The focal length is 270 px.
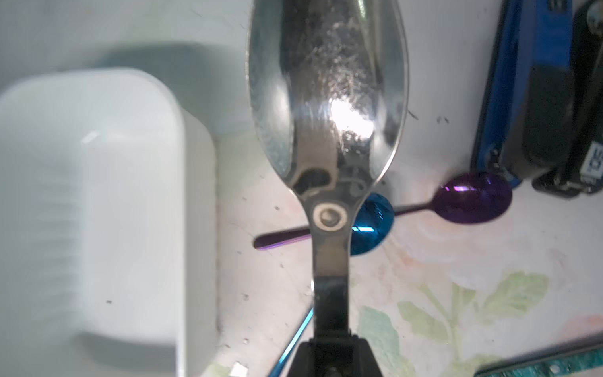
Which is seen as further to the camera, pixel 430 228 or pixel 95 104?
pixel 95 104

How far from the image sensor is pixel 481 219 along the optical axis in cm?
19.5

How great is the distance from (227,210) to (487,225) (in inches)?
8.87

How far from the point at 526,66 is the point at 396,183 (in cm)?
11.6

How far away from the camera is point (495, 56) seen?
0.701 feet

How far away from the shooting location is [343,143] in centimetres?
8.1

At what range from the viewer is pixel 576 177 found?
0.559ft

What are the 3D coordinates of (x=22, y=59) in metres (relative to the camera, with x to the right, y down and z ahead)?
(-0.290, -0.126, 0.310)

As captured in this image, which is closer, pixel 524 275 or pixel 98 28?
pixel 524 275

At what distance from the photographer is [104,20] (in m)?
0.294

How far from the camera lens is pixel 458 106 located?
0.220 m

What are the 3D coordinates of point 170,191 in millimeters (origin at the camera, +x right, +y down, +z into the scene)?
(-123, 3, 265)

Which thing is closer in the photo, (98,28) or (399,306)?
(399,306)

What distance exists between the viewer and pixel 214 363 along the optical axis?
0.794 feet

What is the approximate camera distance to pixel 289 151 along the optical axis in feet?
0.279

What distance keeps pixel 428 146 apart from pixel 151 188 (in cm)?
25.8

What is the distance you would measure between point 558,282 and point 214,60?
1.143 ft

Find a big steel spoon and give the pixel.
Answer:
[330, 74]
